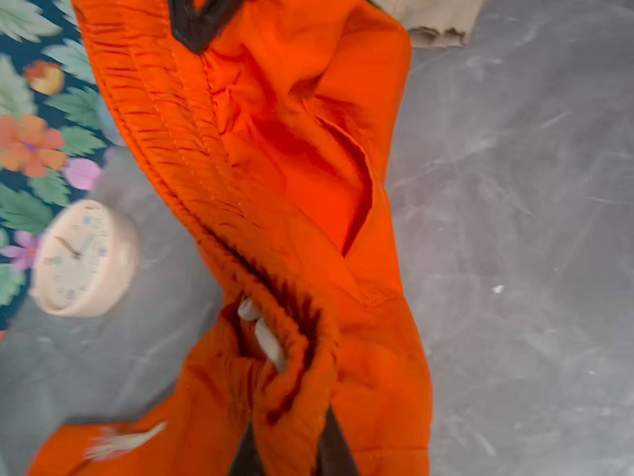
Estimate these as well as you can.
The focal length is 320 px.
(1) To centre the round alarm clock by trimming the frame, which side should I trim, left or right?
Solution: right
(2) Which way should the camera turn, right or left, for the round alarm clock to leave the frame before whatever is at the centre of the current view does?
Solution: right
